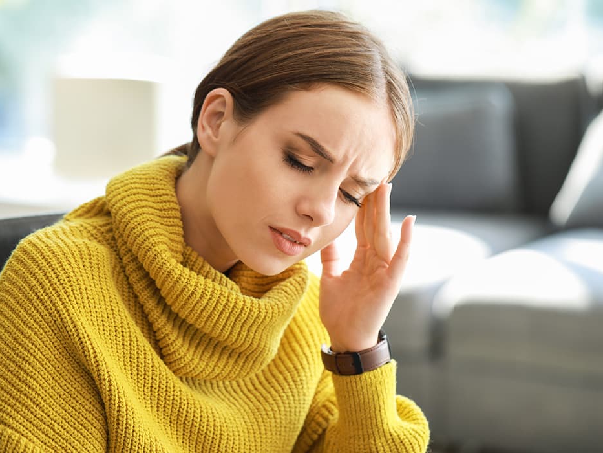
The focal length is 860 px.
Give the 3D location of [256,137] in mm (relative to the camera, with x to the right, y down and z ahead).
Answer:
(-58, -114, 1094)

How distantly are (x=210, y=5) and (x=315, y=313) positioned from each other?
3.63 metres

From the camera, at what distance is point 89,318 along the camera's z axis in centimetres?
102

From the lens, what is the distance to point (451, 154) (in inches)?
140

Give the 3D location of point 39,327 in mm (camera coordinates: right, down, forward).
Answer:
(-303, 116, 988)

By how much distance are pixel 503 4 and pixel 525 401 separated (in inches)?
97.4

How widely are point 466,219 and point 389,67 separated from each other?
2.42m

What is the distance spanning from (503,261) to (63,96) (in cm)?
184

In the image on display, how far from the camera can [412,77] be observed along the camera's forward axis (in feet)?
12.7

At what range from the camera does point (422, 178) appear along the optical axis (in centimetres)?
357

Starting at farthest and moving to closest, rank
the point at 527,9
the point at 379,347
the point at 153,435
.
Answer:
the point at 527,9, the point at 379,347, the point at 153,435

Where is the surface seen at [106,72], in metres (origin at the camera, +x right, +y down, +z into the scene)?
(-0.80, -0.63, 3.49)

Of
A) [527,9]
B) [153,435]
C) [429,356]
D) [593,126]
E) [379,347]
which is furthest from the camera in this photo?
[527,9]

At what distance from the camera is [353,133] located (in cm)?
108

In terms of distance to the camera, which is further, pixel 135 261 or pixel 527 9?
pixel 527 9

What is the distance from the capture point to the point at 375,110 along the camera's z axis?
111 cm

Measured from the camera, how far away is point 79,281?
1.03m

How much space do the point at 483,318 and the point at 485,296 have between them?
0.06 m

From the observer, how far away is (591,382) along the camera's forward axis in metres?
2.39

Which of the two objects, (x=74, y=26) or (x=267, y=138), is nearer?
(x=267, y=138)

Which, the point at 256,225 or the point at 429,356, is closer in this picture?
the point at 256,225

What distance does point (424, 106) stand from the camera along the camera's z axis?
11.9ft

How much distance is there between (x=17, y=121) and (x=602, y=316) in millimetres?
3728
